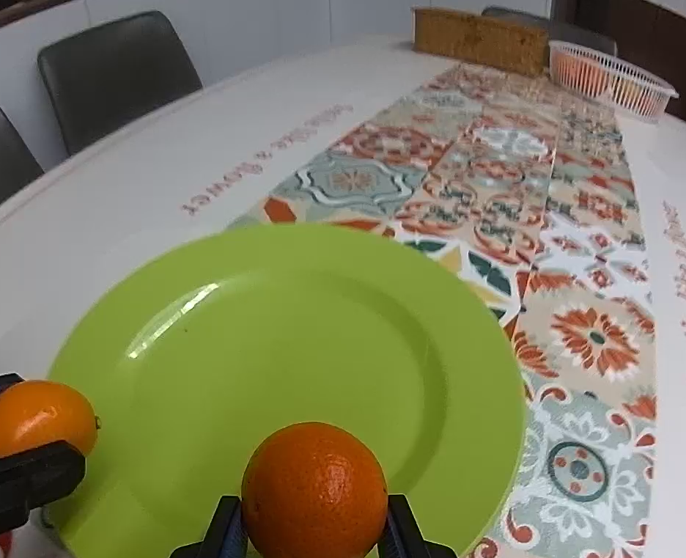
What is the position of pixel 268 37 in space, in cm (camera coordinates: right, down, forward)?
(-23.7, -86.9, 141.9)

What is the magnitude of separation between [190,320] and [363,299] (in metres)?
0.09

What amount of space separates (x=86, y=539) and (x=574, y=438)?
21.4 centimetres

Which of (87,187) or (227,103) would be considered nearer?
(87,187)

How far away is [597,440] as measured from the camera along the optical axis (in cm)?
18.1

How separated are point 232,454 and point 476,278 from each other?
17.5cm

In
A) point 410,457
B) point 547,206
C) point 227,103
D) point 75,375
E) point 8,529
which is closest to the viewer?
point 8,529

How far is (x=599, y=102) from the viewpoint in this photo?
2.231 feet

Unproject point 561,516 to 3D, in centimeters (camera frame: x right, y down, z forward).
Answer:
(9.3, 9.2, 15.3)

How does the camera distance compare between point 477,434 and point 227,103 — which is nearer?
point 477,434

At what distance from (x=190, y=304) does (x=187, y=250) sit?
37 mm

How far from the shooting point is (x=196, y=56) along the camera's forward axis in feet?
3.82

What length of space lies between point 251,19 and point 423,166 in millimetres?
1261

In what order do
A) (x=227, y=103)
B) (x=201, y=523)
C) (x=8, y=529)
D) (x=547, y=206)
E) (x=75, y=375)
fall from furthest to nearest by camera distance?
1. (x=227, y=103)
2. (x=547, y=206)
3. (x=75, y=375)
4. (x=201, y=523)
5. (x=8, y=529)

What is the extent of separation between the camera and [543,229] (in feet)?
1.04

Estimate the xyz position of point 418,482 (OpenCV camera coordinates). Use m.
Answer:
(0.029, 0.074, 0.155)

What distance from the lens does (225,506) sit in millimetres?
100

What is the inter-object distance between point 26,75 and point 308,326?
958 millimetres

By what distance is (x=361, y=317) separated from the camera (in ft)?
0.75

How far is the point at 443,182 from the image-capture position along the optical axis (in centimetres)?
36.3

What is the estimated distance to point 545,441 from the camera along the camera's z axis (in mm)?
181

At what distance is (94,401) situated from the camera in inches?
7.11

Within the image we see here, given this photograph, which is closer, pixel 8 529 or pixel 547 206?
pixel 8 529
